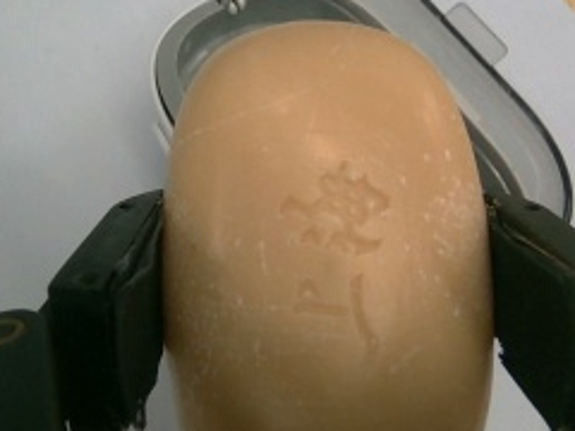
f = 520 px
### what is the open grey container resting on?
a plain white surface

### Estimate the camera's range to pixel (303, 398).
approximately 6.9 cm

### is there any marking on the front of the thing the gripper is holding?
yes, there are characters pressed into its surface.

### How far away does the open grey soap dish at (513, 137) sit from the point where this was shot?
approximately 15.1 cm

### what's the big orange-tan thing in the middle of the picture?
a bar of soap

